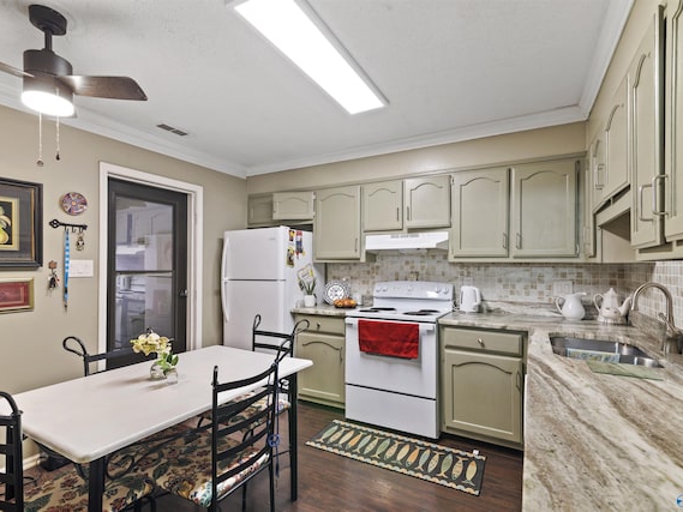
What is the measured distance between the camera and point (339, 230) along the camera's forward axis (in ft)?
11.3

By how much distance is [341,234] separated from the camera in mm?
3424

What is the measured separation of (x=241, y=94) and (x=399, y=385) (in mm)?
2351

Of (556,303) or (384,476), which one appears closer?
(384,476)

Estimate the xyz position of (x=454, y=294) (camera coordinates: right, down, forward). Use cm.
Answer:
(102, 35, 318)

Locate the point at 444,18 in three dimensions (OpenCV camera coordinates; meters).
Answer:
(0.46, -1.05, 1.56)

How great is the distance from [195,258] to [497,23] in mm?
2971

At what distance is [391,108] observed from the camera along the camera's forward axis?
2465 millimetres

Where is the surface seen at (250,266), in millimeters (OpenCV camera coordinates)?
(-875, 103, 3377)

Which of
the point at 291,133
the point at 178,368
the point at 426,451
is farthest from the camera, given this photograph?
the point at 291,133

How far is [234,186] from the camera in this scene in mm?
3845

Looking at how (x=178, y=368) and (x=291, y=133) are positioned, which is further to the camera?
(x=291, y=133)

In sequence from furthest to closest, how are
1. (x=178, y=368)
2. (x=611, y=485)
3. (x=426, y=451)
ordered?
(x=426, y=451) > (x=178, y=368) > (x=611, y=485)

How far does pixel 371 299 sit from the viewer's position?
359cm

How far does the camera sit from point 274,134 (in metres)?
2.95

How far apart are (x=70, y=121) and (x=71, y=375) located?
5.80 ft

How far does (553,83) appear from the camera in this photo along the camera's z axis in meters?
2.12

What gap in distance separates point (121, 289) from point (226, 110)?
1677mm

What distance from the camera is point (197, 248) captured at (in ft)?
11.1

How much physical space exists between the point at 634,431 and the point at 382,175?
2617 mm

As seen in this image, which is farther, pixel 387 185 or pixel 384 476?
pixel 387 185

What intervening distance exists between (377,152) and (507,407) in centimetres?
230

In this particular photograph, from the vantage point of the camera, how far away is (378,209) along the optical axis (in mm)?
3245
